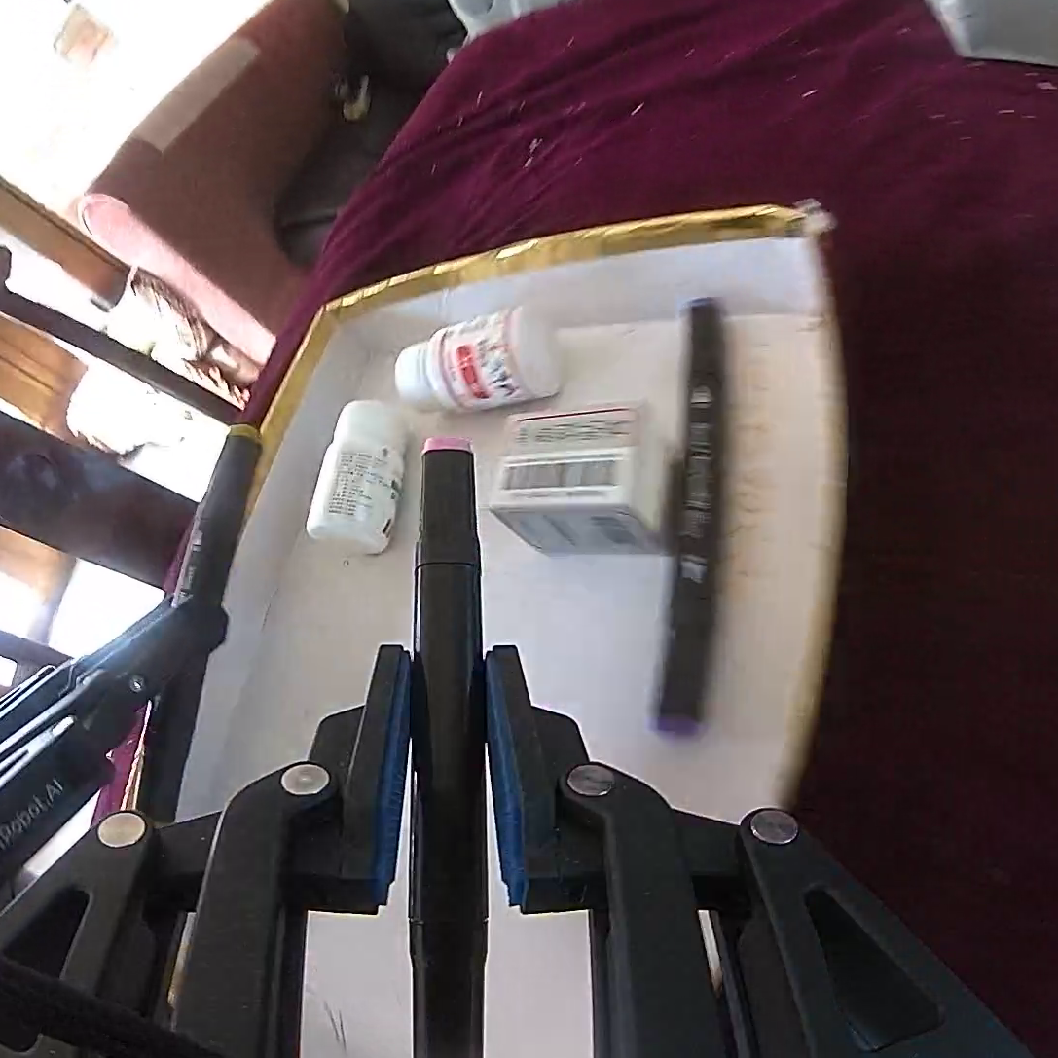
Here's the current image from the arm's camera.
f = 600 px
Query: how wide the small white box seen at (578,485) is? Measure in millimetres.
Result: 49 mm
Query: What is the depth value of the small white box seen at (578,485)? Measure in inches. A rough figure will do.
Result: 6 in
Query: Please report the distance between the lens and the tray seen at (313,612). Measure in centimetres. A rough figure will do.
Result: 25 cm
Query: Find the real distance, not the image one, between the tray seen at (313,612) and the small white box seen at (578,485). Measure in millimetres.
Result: 137 mm
